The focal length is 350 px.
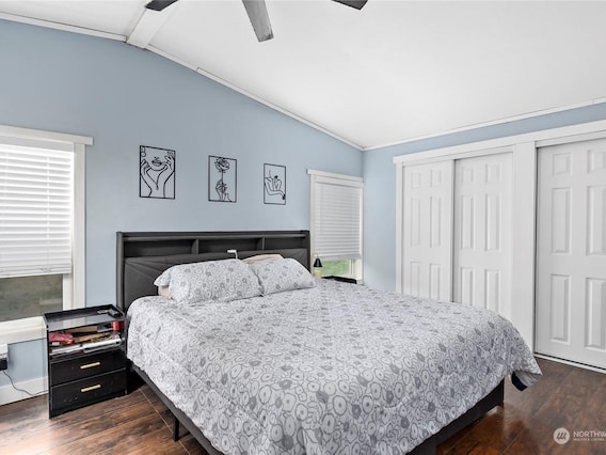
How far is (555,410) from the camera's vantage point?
250 centimetres

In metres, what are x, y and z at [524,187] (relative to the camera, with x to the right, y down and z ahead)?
(2.17, -0.39, 3.56)

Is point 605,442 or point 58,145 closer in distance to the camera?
point 605,442

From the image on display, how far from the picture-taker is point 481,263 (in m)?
3.95

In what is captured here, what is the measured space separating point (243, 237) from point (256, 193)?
52 cm

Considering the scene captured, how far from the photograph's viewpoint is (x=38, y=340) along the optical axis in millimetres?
2612

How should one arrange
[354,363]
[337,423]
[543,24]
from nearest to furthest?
[337,423] → [354,363] → [543,24]

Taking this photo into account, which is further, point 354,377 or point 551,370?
point 551,370

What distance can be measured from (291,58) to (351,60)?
20.0 inches

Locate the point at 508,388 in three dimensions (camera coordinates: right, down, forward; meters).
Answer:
(1.61, 1.26, 2.83)

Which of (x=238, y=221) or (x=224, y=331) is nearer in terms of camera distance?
(x=224, y=331)

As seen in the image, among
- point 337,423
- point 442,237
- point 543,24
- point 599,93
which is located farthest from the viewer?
point 442,237

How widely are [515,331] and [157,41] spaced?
11.8 feet

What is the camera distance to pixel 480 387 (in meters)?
2.04

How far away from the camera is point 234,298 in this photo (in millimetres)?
2824

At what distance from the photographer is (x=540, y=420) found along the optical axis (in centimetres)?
238

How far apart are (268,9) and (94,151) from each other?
1759 millimetres

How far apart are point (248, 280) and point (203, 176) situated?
1.18 m

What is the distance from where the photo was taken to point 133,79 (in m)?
3.04

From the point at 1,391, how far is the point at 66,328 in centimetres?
69

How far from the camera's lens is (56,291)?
9.14ft

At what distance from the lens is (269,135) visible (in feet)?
13.1

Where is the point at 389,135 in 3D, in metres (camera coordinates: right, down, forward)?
(1.08, -1.15, 4.46)
